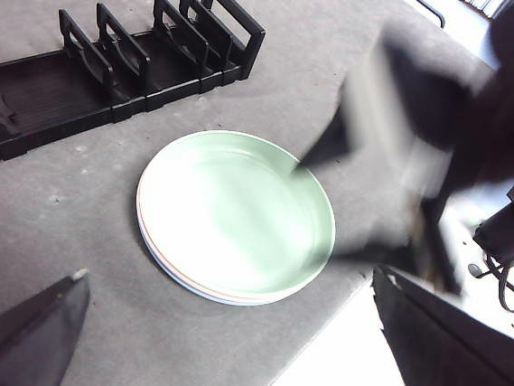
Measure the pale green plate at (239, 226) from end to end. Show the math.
True size ~ 20.0 cm
Edge pixels: (164, 148), (302, 286)
Apparent size = sqrt((302 - 164)**2 + (286 - 148)**2) = 195 px
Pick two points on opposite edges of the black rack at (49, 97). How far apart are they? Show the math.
True size ~ 12.5 cm
Edge pixels: (67, 13), (105, 123)
Apparent size = sqrt((105 - 67)**2 + (123 - 13)**2) = 116 px
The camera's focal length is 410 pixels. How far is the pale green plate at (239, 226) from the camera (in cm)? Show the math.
Depth = focal length * true size / apparent size = 410 * 20.0 / 195 = 42.1 cm
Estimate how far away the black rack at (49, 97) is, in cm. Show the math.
Depth = focal length * true size / apparent size = 410 * 12.5 / 116 = 44.2 cm
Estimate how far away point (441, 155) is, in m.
0.240
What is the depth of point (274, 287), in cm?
40.5
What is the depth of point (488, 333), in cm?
8.2
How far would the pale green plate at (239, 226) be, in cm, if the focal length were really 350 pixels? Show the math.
Depth = focal length * true size / apparent size = 350 * 20.0 / 195 = 35.9 cm
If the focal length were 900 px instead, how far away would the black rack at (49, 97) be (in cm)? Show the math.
Depth = focal length * true size / apparent size = 900 * 12.5 / 116 = 97.0 cm
